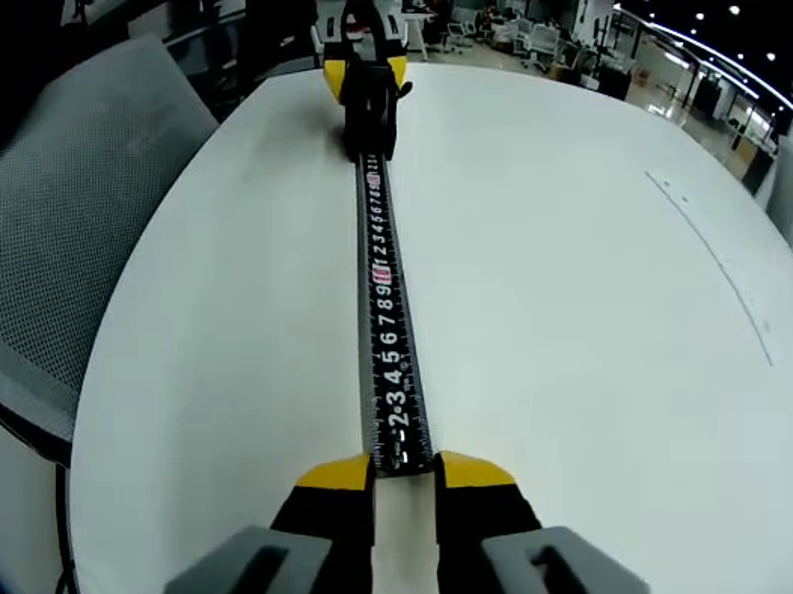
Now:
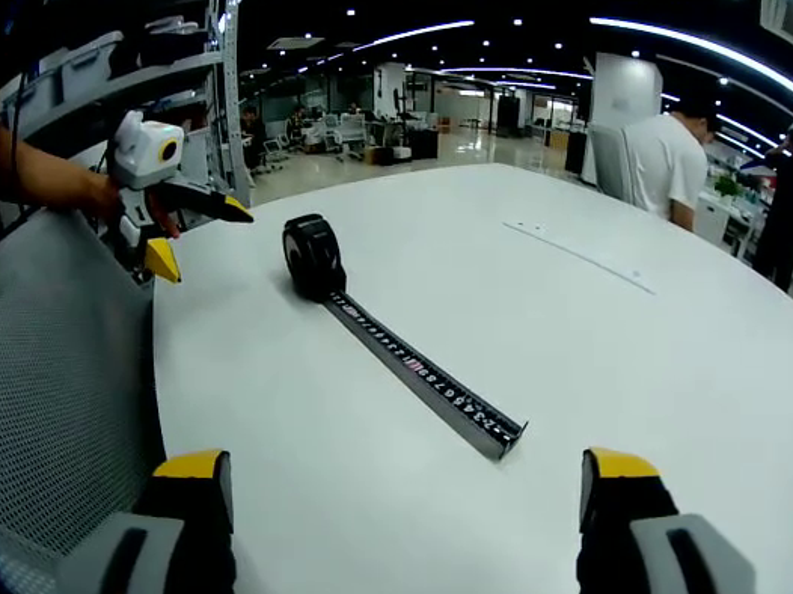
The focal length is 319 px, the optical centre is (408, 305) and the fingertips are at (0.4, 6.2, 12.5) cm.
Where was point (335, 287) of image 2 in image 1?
[379, 148]
